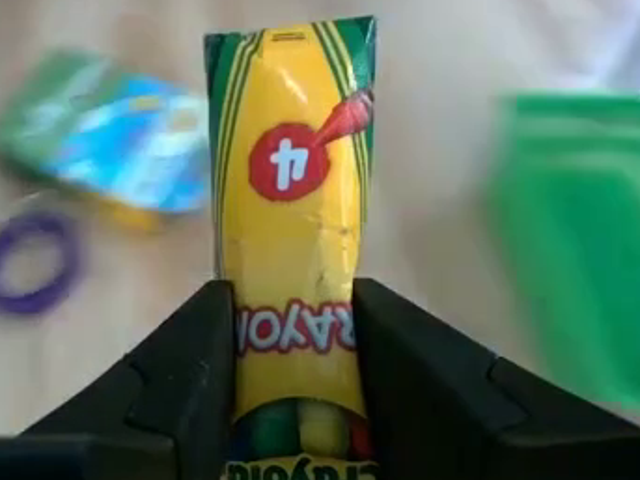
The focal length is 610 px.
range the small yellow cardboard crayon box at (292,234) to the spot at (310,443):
3.4 cm
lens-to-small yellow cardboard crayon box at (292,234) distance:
10.4 cm
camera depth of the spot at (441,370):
7.4 cm
